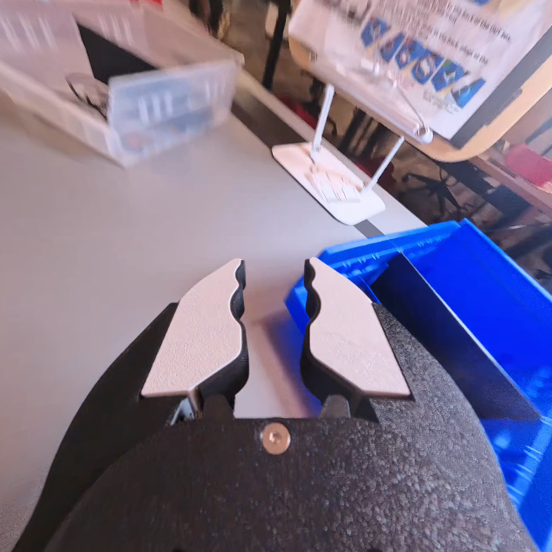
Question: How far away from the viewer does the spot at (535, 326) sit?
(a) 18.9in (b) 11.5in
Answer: b

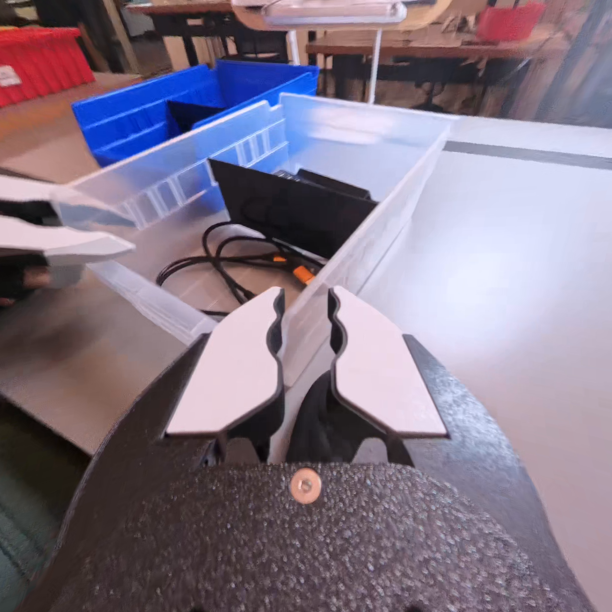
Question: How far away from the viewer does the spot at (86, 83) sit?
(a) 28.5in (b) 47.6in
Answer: a

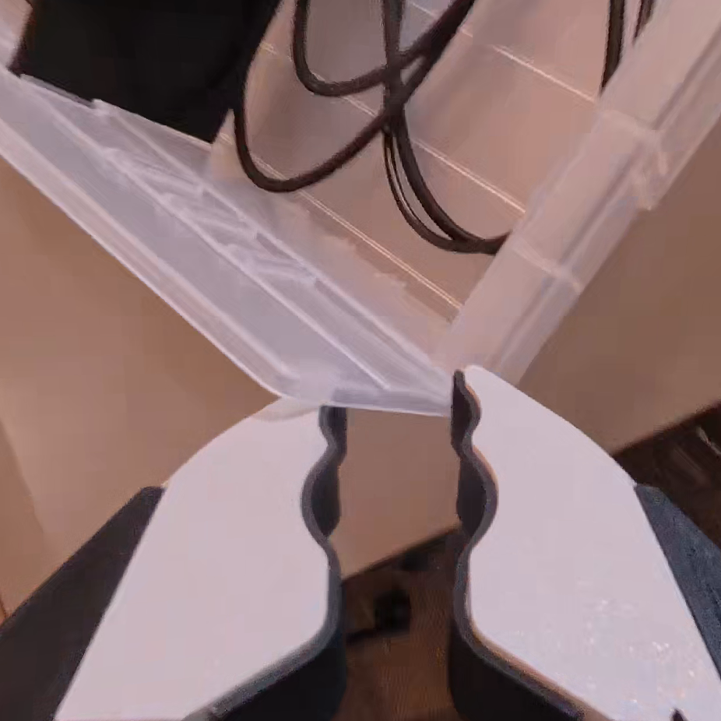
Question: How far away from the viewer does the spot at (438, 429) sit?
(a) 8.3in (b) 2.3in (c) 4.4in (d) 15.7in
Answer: a

